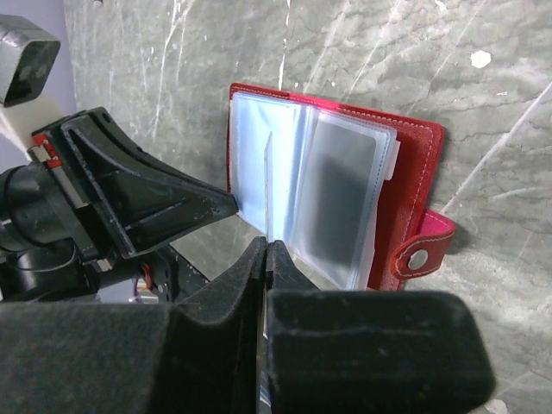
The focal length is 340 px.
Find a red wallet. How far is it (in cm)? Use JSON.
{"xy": [424, 236], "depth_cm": 13.5}
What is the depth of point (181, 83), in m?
0.312
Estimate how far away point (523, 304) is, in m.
0.144
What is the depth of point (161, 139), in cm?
36.3
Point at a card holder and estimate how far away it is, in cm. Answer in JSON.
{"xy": [399, 215], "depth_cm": 17.1}
